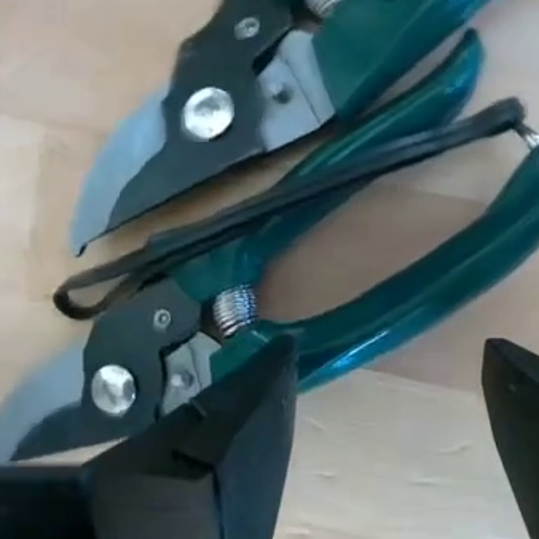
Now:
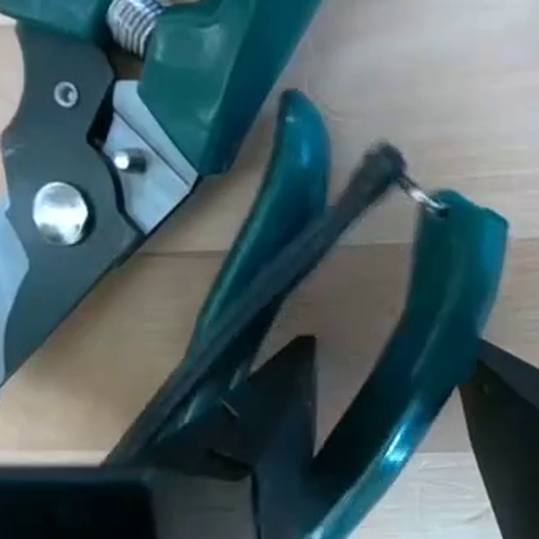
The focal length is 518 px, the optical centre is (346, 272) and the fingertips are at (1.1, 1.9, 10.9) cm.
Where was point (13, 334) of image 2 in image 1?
[126, 197]
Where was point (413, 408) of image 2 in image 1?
[410, 315]
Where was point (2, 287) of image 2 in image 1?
[132, 157]
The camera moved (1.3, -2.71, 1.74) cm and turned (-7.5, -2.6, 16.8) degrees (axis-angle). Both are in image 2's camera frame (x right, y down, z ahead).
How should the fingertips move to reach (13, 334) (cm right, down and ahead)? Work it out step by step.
Same point in image 1: (126, 197)
Lens distortion: small
Without the rotation = (126, 197) rotated by (7.5, 2.6, -16.8) degrees = (127, 194)
Parallax in y = 194 - 334 = -140 px
Pixels from centre = 194 - 272 = -78 px
Depth = (focal length * move down - pixels from centre * move ahead) / parallax = (518 * (-2.71) - (-78) * 1.74) / (-140) = (-1403.78 - (-135.72)) / (-140) = -1268.06 / (-140) = 9.1 cm
Right of the camera = (x - centre x) * depth / focal length = (13 - 346) * 9.1 / 518 = -5.8 cm
Down from the camera = (y - centre y) * depth / focal length = (334 - 272) * 9.1 / 518 = 1.1 cm
From the fingertips = (right, down, depth) - fingertips = (-5.8, 1.1, 9.1) - (1.1, 1.9, 10.9) = (-6.9, -0.8, -1.8) cm
Is that point where the fingertips would close? no
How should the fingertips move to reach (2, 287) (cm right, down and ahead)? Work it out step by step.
Same point in image 1: (132, 157)
Lens distortion: small
Without the rotation = (132, 157) rotated by (7.5, 2.6, -16.8) degrees = (119, 153)
Parallax in y = 153 - 287 = -134 px
Pixels from centre = 153 - 272 = -119 px
Depth = (focal length * move down - pixels from centre * move ahead) / parallax = (518 * (-2.71) - (-119) * 1.74) / (-134) = (-1403.78 - (-207.06)) / (-134) = -1196.72 / (-134) = 8.9 cm
Right of the camera = (x - centre x) * depth / focal length = (2 - 346) * 8.9 / 518 = -5.9 cm
Down from the camera = (y - centre y) * depth / focal length = (287 - 272) * 8.9 / 518 = 0.3 cm
From the fingertips = (right, down, depth) - fingertips = (-5.9, 0.3, 8.9) - (1.1, 1.9, 10.9) = (-7.0, -1.6, -2.0) cm
Is that point where the fingertips would close? no
